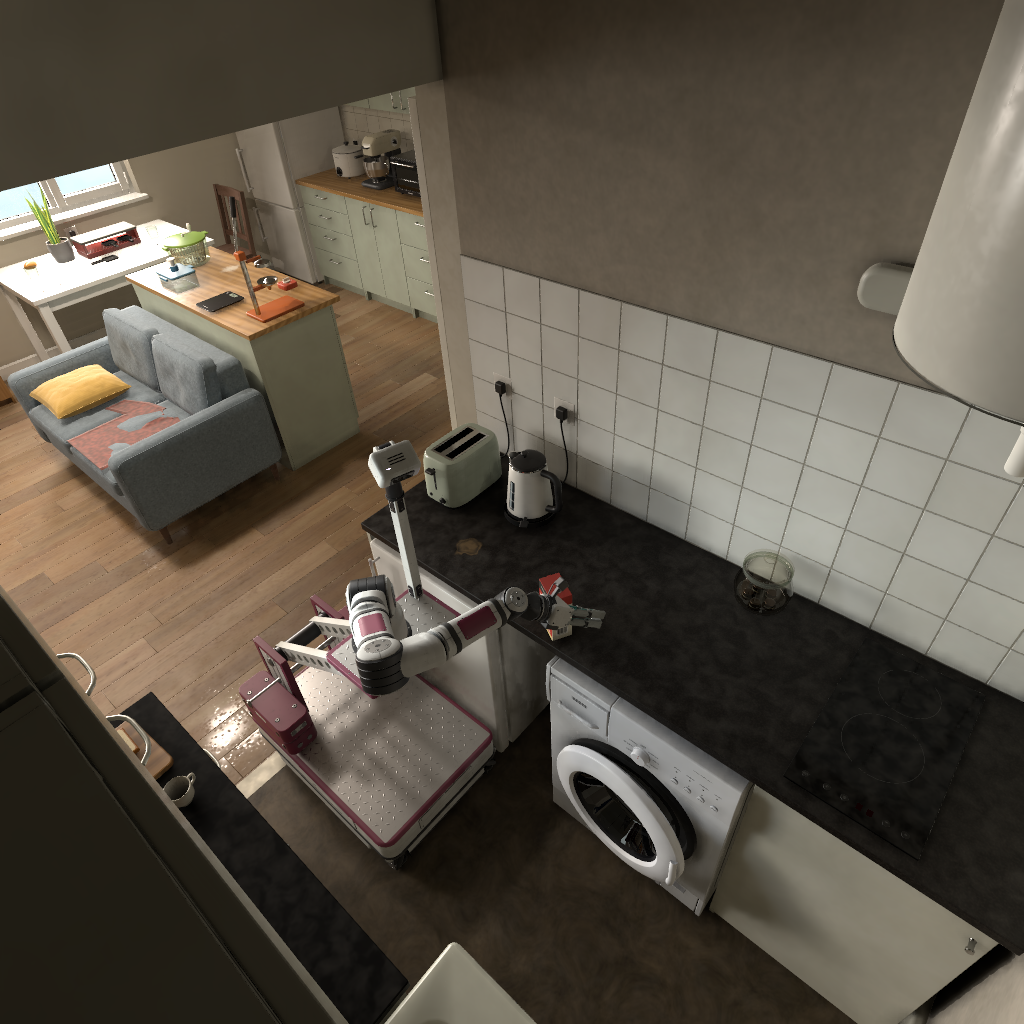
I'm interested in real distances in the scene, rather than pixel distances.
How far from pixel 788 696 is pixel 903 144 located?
4.096 feet

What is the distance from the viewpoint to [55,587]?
3471 millimetres

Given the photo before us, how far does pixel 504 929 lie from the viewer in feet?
7.195

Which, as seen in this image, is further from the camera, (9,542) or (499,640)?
(9,542)

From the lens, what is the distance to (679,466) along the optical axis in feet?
6.685

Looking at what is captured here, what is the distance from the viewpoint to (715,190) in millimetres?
1535

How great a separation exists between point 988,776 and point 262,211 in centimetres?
645.9

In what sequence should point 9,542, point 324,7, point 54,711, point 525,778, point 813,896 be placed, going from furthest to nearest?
1. point 9,542
2. point 525,778
3. point 813,896
4. point 324,7
5. point 54,711

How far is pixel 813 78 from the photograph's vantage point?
1.297 metres

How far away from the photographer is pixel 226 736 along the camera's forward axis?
109.26 inches

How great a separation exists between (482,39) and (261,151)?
15.320 feet

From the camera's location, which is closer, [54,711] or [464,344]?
[54,711]

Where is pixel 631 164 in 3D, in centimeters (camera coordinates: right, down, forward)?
(28.7, -83.3, 163.5)

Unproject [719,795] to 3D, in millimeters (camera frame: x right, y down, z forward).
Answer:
(511, 698, 1678)

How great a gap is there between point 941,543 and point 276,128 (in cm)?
560.6

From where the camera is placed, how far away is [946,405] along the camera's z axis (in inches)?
56.87

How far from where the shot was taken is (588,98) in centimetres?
161.9

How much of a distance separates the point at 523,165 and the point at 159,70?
34.69 inches

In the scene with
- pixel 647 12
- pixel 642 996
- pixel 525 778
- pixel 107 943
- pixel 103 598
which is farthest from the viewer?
pixel 103 598

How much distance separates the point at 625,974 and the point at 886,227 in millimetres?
2145

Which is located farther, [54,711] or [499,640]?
[499,640]

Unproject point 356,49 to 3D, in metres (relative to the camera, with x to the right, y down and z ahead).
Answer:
(-0.376, -1.119, 1.649)

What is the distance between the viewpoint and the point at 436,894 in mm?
2283
